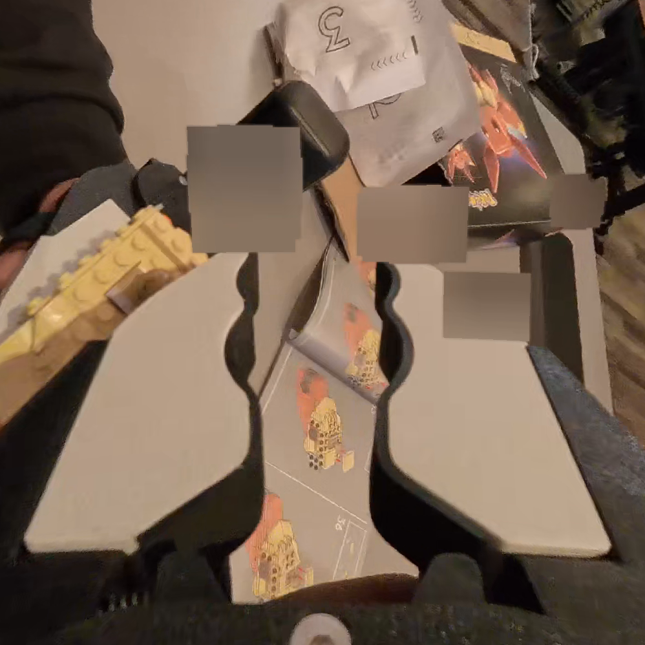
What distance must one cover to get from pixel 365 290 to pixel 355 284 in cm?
1.2

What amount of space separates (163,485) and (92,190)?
0.18 m

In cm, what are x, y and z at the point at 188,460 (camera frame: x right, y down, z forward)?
(-1.9, 1.9, 7.3)

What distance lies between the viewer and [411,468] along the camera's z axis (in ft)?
0.24

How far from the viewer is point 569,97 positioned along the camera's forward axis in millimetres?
3168

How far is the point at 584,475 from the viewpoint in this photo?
0.240 feet

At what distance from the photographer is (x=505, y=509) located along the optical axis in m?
0.07

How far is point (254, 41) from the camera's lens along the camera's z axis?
0.49 metres

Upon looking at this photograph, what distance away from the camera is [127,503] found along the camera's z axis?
0.07 meters

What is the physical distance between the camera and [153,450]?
0.245 feet

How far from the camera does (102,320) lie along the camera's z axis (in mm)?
148

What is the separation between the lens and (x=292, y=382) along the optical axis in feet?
1.31

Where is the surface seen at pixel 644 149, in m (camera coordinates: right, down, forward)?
(1.623, -0.885, 2.586)

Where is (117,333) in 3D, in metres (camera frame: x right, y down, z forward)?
(-0.038, 0.001, 0.095)
